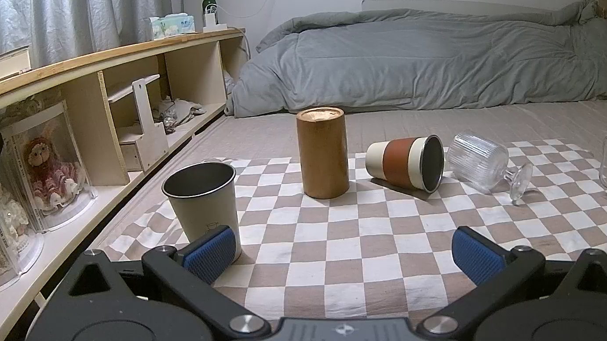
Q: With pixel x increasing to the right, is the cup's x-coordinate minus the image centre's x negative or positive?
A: positive
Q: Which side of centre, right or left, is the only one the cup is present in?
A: right
